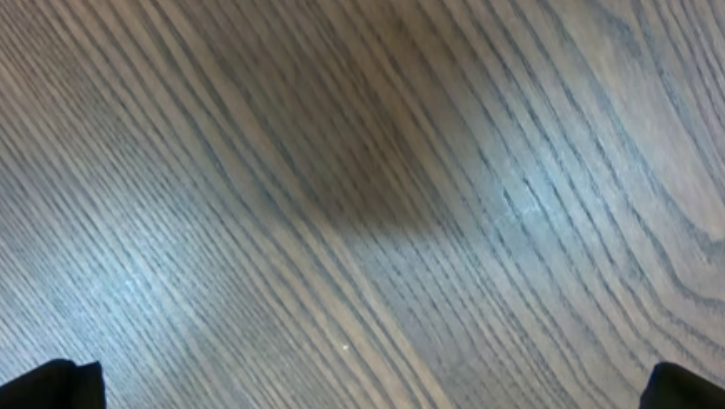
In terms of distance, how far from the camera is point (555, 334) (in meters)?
0.215

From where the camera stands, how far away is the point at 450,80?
0.191 meters

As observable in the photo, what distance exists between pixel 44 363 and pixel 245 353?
0.286 ft

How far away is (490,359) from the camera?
0.717 feet

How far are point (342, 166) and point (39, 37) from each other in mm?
119

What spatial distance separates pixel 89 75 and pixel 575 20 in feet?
0.569

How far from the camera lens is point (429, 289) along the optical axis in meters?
0.211

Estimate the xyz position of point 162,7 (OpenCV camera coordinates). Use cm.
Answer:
(-7.0, -6.9, 18.8)

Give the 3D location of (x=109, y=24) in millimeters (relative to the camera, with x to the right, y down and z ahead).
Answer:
(-90, -64, 189)

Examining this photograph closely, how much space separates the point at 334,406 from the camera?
0.226 m

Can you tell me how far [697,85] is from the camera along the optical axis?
189mm

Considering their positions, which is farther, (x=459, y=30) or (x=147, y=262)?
(x=147, y=262)

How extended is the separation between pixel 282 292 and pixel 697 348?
165 millimetres

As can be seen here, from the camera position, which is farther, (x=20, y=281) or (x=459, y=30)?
(x=20, y=281)

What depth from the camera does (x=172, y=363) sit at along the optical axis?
0.223 meters

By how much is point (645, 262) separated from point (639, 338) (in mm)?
31

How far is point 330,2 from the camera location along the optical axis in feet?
0.609

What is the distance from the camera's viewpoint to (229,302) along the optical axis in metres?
0.215

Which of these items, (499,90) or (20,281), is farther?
(20,281)

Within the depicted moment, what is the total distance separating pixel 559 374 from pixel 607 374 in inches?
0.75

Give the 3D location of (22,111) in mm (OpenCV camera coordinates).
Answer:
(-127, -35, 198)
